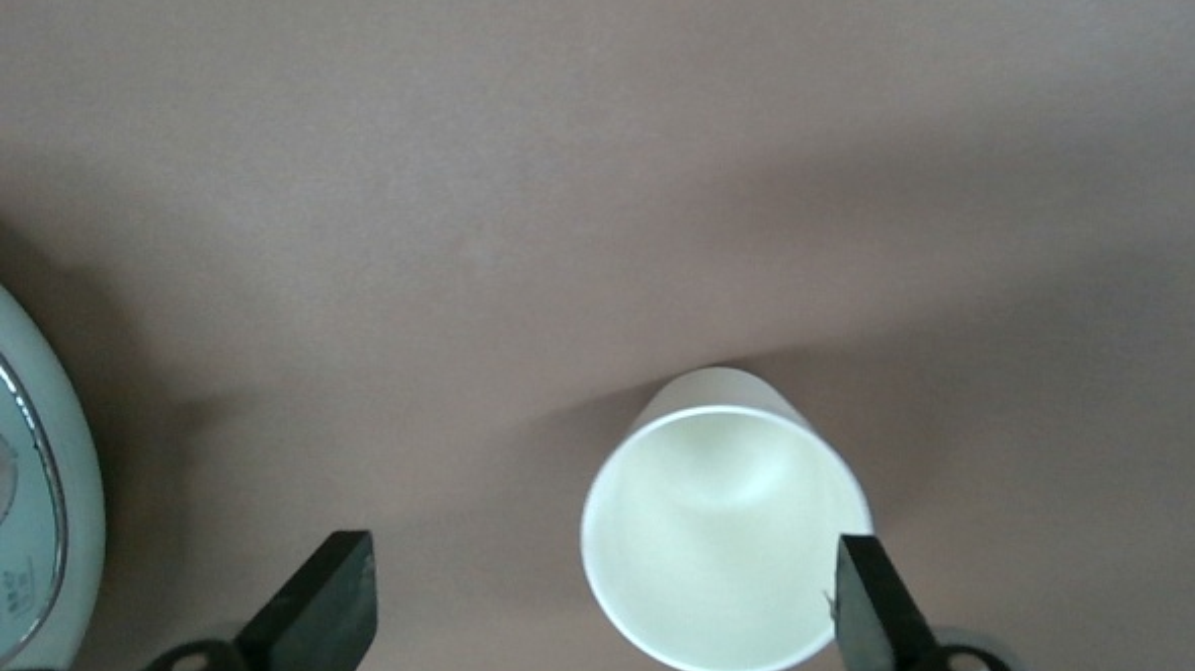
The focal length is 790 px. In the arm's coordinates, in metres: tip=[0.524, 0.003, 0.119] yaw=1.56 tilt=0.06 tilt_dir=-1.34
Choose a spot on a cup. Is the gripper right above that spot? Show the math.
Cup: at (718, 509)
Spot straight below the gripper: (646, 414)
Gap right in the image ~ 0.025 m
Gap up in the image ~ -0.036 m
Image right, in the arm's axes = (cos(yaw), sin(yaw)) = (cos(1.56), sin(1.56)) = (0.011, 1.000)
Image up, in the arm's axes = (-sin(yaw), cos(yaw)) = (-1.000, 0.011)
Move = gap right * image right + gap up * image up = 0.025 * (0.011, 1.000) + (-0.036) * (-1.000, 0.011) = (0.036, 0.025) m
Target = tip + move = (0.524, 0.003) + (0.036, 0.025) = (0.560, 0.028) m
Length of the move = sqrt(0.036**2 + 0.025**2) = 0.044 m
Lined up (within 0.02 m)? 0.044 >= 0.02, so no
